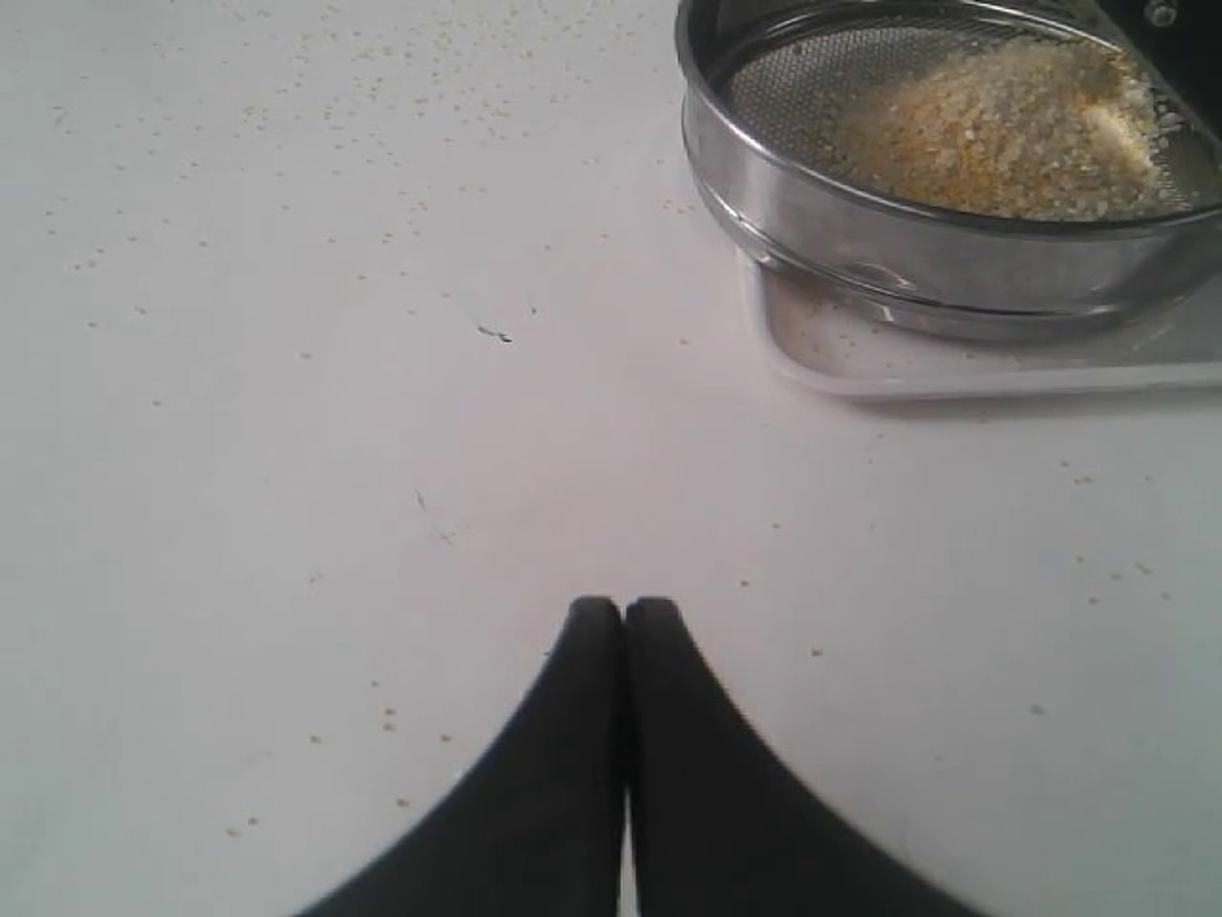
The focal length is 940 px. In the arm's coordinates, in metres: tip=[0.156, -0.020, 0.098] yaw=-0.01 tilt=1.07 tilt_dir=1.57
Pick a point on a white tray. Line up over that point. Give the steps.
White tray: pixel (821, 344)
Where the gripper would land: (622, 899)
Gap right in the image ≈ 0.065 m
Gap up in the image ≈ 0.165 m
Image right, in the arm's axes = (cos(yaw), sin(yaw)) = (cos(-0.01), sin(-0.01)) = (1.000, -0.010)
Image up, in the arm's axes = (-sin(yaw), cos(yaw)) = (0.010, 1.000)
Move = gap right × image right + gap up × image up = 0.065 × (1.000, -0.010) + 0.165 × (0.010, 1.000) = (0.067, 0.164) m
Target = tip + move = (0.156, -0.020) + (0.067, 0.164) = (0.223, 0.144) m
Length of the move = √(0.067² + 0.164²) = 0.177 m
Lined up already (within 0.02 m)? 0.177 ≥ 0.02, so no
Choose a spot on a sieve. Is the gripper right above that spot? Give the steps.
Sieve: pixel (774, 67)
Where the gripper would land: (622, 899)
Gap right in the image ≈ 0.063 m
Gap up in the image ≈ 0.305 m
Image right, in the arm's axes = (cos(yaw), sin(yaw)) = (cos(-0.01), sin(-0.01)) = (1.000, -0.010)
Image up, in the arm's axes = (-sin(yaw), cos(yaw)) = (0.010, 1.000)
Move = gap right × image right + gap up × image up = 0.063 × (1.000, -0.010) + 0.305 × (0.010, 1.000) = (0.066, 0.304) m
Target = tip + move = (0.156, -0.020) + (0.066, 0.304) = (0.222, 0.284) m
Length of the move = √(0.066² + 0.304²) = 0.311 m
Lined up (within 0.02 m)? 0.311 ≥ 0.02, so no
